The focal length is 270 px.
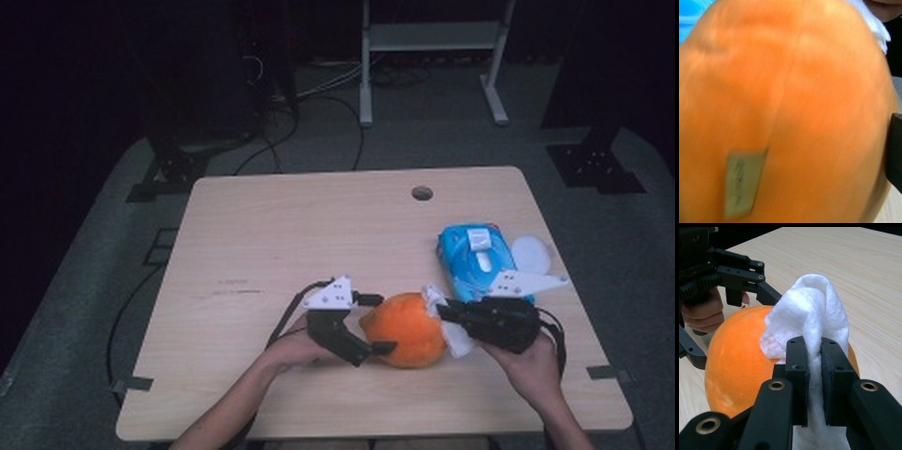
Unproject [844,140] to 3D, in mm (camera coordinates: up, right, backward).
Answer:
(-9, 15, -83)

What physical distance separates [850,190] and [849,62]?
40 mm

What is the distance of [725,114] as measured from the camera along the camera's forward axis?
0.252 feet

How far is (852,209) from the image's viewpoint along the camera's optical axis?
0.089 metres

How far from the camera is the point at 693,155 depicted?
0.078 m

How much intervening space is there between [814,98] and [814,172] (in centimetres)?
2.1

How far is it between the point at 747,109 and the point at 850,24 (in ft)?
0.152

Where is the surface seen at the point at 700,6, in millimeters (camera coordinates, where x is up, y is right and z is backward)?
(105, -89, -255)

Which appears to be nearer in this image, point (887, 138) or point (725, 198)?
point (725, 198)

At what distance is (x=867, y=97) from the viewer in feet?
0.298

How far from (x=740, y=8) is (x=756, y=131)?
4.0cm

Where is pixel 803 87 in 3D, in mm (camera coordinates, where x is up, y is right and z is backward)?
(7, 3, -80)

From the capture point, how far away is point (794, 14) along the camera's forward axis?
3.35 inches

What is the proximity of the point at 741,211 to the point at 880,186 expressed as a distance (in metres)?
0.051

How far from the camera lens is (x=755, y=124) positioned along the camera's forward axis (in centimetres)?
7.6

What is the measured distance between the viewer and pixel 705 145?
78mm

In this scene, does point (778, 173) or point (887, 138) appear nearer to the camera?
point (778, 173)

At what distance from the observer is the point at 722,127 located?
7.7 cm

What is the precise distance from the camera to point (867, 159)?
0.295 feet
